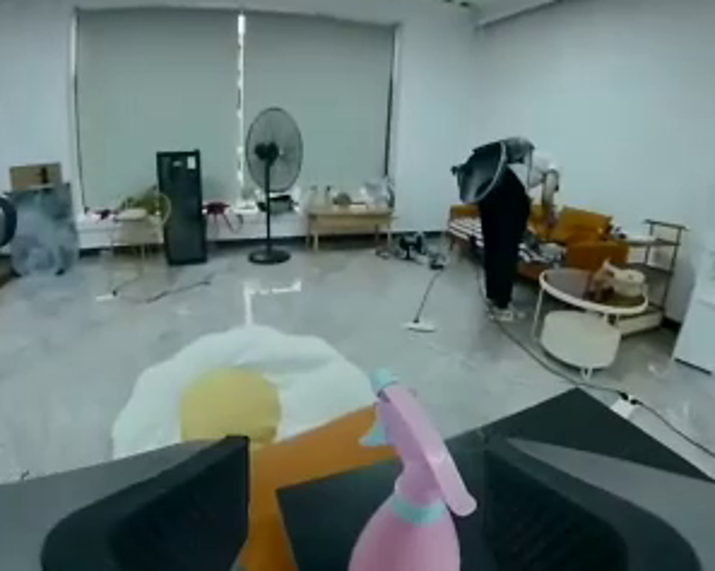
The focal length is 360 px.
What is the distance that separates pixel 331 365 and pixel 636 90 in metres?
3.04

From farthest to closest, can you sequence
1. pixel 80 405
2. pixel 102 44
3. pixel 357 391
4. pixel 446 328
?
pixel 102 44 > pixel 446 328 > pixel 80 405 > pixel 357 391

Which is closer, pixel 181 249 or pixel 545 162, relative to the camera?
pixel 545 162

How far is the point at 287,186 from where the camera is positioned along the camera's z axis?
3.31m

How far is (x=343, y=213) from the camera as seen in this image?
12.340 feet

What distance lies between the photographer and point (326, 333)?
2228mm

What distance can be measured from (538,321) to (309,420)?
1.89m

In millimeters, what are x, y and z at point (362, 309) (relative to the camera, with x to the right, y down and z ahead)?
(33, 171, 2547)

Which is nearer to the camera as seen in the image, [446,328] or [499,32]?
[446,328]

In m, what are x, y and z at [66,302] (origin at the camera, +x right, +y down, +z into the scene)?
(-2.203, 0.157, 2.354)

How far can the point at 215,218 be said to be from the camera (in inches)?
142.40

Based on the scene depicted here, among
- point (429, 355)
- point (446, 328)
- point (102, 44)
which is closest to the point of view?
point (429, 355)

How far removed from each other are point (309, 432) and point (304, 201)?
311.3 cm

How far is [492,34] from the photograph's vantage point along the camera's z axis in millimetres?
3485

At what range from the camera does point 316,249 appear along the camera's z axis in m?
3.78

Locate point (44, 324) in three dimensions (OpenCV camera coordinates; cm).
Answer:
(-212.2, 29.1, 204.8)

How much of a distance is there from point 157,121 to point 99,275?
5.290ft

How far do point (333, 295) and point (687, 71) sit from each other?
3137mm

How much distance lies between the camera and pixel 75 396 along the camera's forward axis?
1505 mm

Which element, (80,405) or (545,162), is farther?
(545,162)

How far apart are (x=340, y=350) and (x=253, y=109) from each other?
2.76 meters

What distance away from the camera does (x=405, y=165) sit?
4018 mm

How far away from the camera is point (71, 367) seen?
5.550ft
